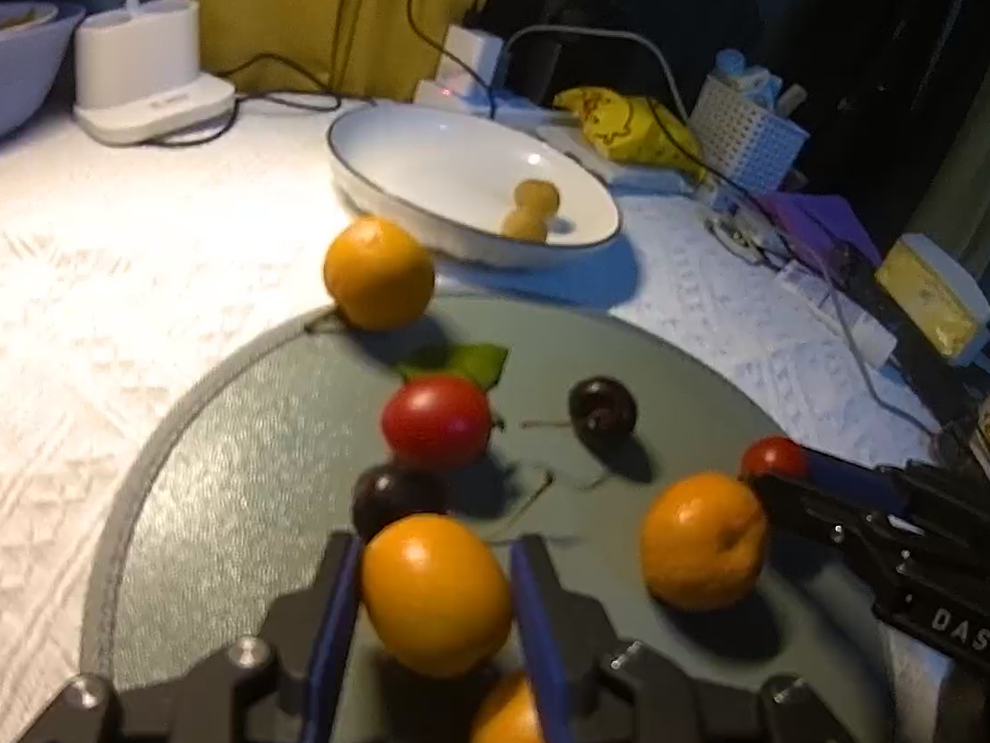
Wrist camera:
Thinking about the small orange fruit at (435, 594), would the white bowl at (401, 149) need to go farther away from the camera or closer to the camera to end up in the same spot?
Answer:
closer
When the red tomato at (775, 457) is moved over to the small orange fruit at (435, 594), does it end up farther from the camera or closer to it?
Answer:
closer
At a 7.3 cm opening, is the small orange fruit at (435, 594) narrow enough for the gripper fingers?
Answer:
Yes
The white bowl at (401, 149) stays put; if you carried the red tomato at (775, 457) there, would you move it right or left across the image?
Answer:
left
